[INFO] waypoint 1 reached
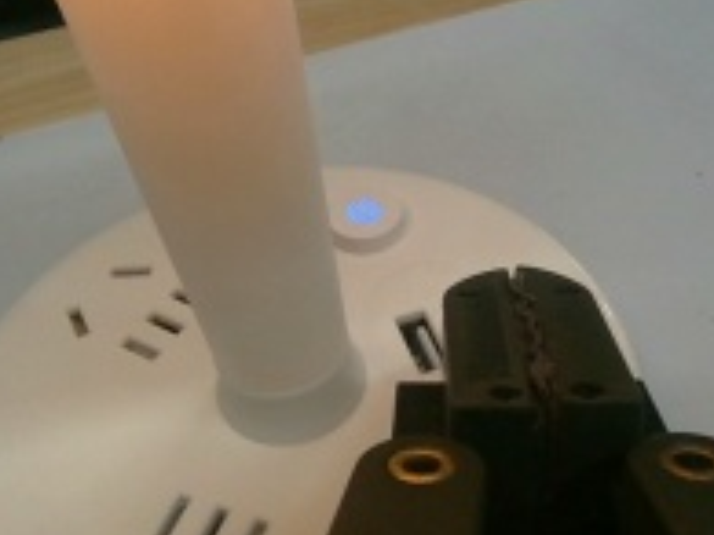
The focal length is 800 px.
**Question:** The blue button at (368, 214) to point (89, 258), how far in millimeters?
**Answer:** 55 mm

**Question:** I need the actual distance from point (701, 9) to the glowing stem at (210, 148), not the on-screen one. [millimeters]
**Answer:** 227 mm

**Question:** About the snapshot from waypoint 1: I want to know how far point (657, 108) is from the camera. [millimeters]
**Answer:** 224 mm

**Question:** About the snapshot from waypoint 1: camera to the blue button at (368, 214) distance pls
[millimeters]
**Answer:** 158 mm

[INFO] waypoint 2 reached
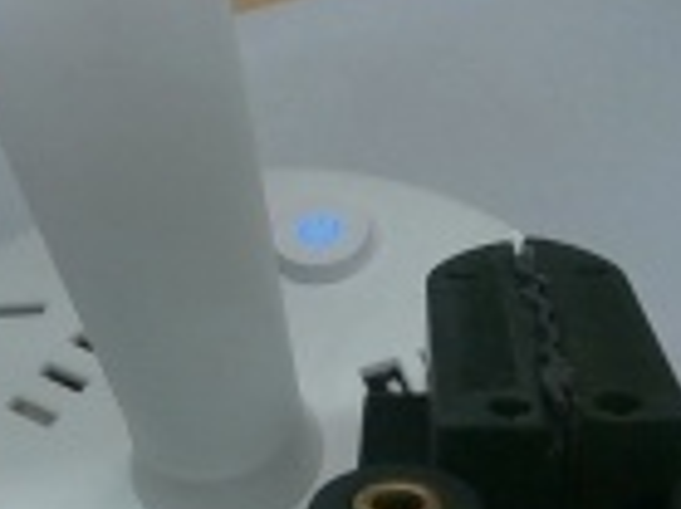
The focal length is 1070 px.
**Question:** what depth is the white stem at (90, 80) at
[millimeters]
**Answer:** 86 mm

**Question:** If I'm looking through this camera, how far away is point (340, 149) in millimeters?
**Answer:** 227 mm

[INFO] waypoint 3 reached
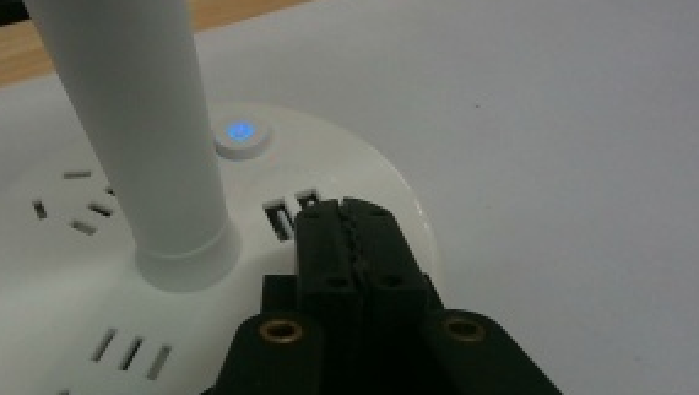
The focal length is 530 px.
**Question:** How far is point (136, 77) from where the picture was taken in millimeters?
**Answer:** 77 mm

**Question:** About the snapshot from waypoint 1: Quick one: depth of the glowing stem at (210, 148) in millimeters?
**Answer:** 88 mm

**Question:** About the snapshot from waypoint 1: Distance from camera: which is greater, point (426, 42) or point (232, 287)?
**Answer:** point (426, 42)

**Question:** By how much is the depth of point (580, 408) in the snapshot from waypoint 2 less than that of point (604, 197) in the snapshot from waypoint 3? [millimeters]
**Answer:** 99 mm

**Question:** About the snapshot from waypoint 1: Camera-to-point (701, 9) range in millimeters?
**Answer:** 259 mm

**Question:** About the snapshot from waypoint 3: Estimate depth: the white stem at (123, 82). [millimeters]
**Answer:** 77 mm

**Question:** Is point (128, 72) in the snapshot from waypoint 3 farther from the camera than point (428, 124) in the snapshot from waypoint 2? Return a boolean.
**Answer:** false

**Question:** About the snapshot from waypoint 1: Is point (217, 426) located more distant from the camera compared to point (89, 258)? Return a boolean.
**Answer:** false

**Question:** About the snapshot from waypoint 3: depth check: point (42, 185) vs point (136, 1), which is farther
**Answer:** point (42, 185)

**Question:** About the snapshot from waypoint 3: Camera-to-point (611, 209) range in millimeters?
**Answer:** 176 mm

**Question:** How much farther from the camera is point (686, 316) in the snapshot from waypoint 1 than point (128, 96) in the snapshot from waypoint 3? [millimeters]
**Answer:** 93 mm

